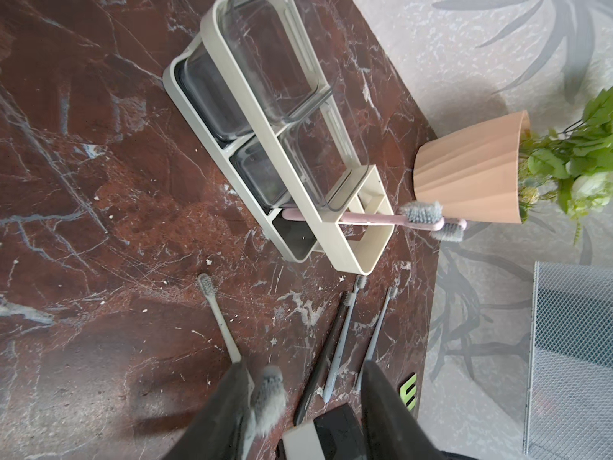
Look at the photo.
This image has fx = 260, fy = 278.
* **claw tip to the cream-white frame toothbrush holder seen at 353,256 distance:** 147 mm
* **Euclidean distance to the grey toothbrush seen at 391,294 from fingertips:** 444 mm
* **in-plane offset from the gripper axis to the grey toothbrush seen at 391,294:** right: 169 mm, then down: 244 mm
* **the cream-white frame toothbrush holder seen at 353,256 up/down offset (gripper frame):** down: 38 mm
